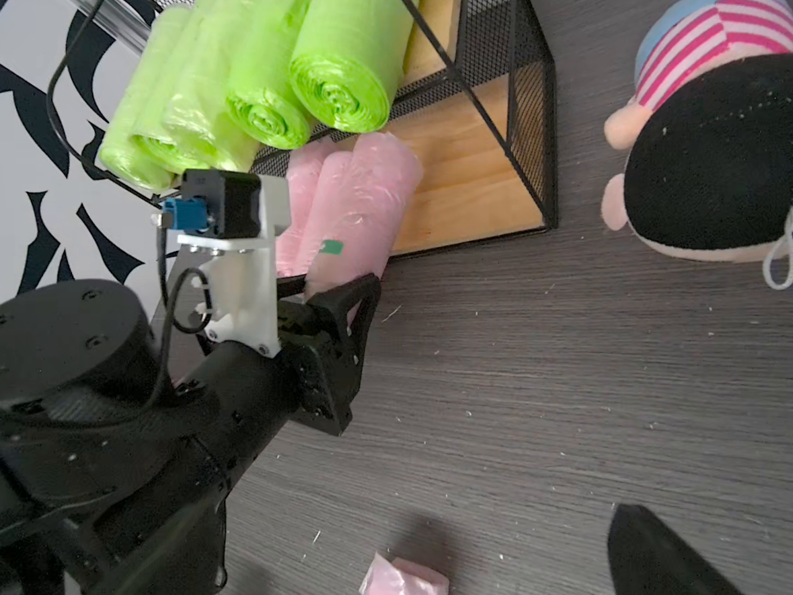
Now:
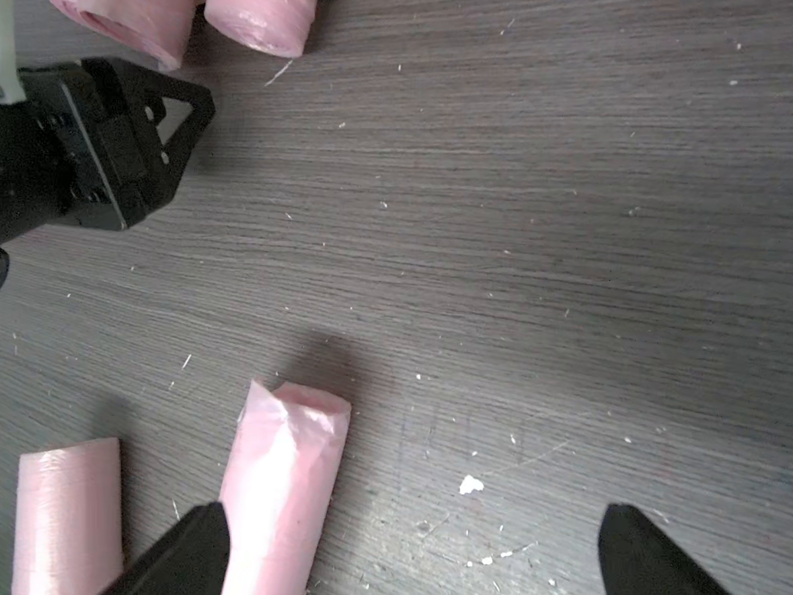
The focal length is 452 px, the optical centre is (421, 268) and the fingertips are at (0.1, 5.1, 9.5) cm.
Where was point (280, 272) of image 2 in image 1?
[391, 464]
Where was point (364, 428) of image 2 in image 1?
out of view
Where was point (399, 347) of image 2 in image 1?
[485, 530]
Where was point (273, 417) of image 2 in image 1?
[393, 584]
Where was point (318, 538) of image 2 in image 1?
out of view
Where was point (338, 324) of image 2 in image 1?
[437, 508]
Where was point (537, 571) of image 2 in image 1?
out of view
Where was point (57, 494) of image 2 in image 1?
out of view
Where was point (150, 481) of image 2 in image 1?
out of view
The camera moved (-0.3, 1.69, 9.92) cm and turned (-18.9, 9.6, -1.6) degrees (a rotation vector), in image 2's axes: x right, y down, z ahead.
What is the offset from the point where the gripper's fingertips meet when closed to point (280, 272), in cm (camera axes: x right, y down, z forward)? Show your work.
Match in image 1: (391, 464)
Lens distortion: small
Corrected for the turn = (391, 464) rotated by (18.9, -9.6, 1.6) degrees = (315, 304)
Shift in x = 315 - 280 = 35 px
Pixels from centre = 315 - 421 = -106 px
Depth = (focal length * move right - pixels from centre * move ahead) / shift = (452 * (-0.3) - (-106) * 9.92) / 35 = (-135.6 - (-1051.52)) / 35 = 915.92 / 35 = 26.2 cm
Right of the camera = (x - centre x) * depth / focal length = (280 - 421) * 26.2 / 452 = -8.2 cm
Down from the camera = (y - centre y) * depth / focal length = (272 - 268) * 26.2 / 452 = 0.2 cm
From the fingertips = (right, down, depth) - fingertips = (-8.2, 0.2, 26.2) - (0.1, 5.1, 9.5) = (-8.3, -4.9, 16.7) cm
Between the fingers? no
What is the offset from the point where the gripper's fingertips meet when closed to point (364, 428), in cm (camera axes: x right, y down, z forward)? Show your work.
Match in image 1: out of view, so can't triangulate
Depth ~ 22.0 cm
Right of the camera ~ -2.7 cm
Down from the camera ~ 7.2 cm
From the fingertips = (right, down, depth) - fingertips = (-2.7, 7.2, 22.0) - (0.1, 5.1, 9.5) = (-2.8, 2.1, 12.5) cm
Between the fingers? no
